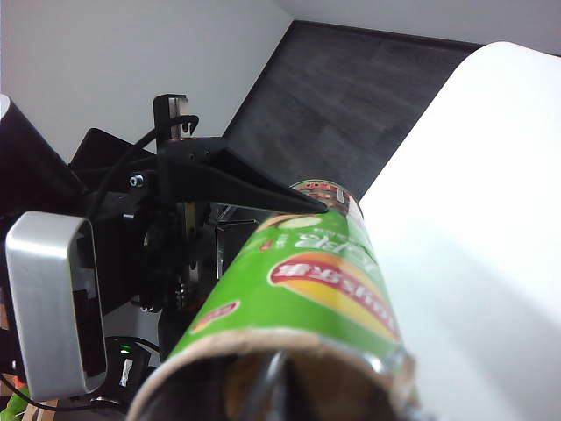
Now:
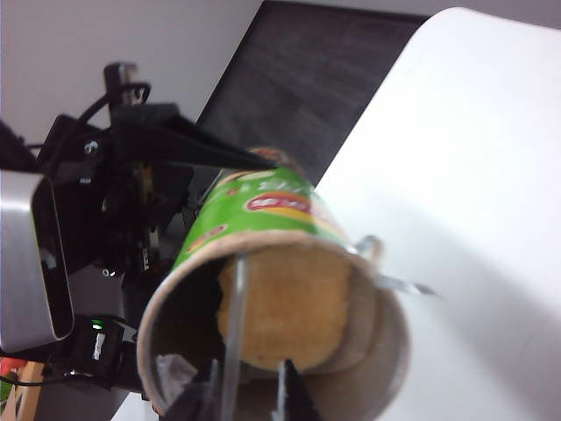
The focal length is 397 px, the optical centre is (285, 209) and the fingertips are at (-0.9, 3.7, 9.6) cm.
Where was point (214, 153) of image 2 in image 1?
[261, 194]
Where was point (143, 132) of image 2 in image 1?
[190, 171]
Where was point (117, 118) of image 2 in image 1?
[164, 155]
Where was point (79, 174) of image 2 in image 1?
[122, 210]
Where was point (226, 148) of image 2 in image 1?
[276, 190]
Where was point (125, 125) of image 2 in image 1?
[172, 163]
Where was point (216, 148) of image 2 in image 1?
[265, 189]
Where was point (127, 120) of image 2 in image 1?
[174, 158]
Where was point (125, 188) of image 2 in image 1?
[168, 223]
